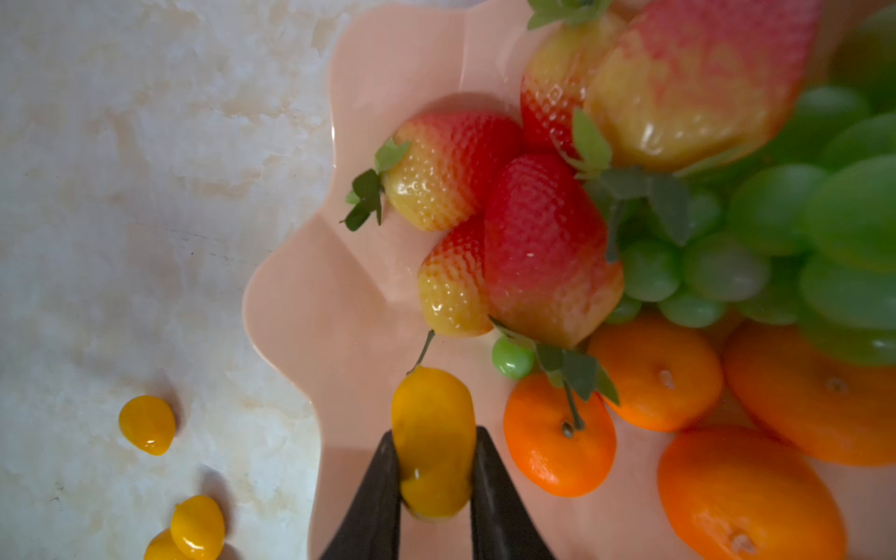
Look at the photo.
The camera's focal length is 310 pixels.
Which is farther from the spot the photo was taken from, the peach fruit bowl or the small yellow tomato at (147,426)? Tell me briefly.
Looks like the small yellow tomato.
What does the small yellow tomato at (147,426) measure across? Round it. Tell me briefly.
I'd put it at 4 centimetres.
How far does the red strawberry at (552,283) lie from the point of view of this shot? Round it. Tell me briefly.
Somewhere near 9 centimetres.
